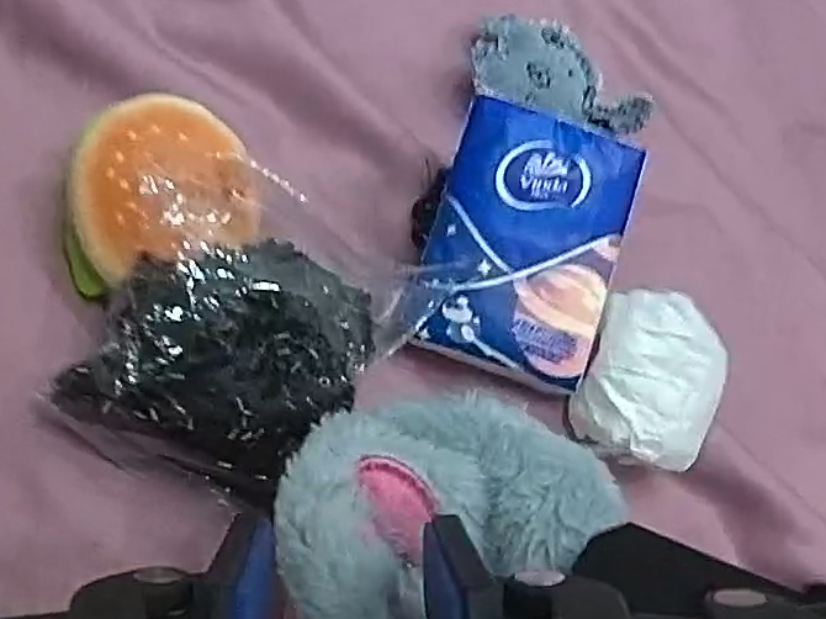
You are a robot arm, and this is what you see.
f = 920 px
Question: I need to know whether the blue tissue pack is too wide for fingers that open to 65 millimeters. Is it? Reply YES or NO.
Answer: NO

Question: Tell me if the small grey stuffed toy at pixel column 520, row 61 is up or down from the blue tissue pack in this photo.
Answer: up

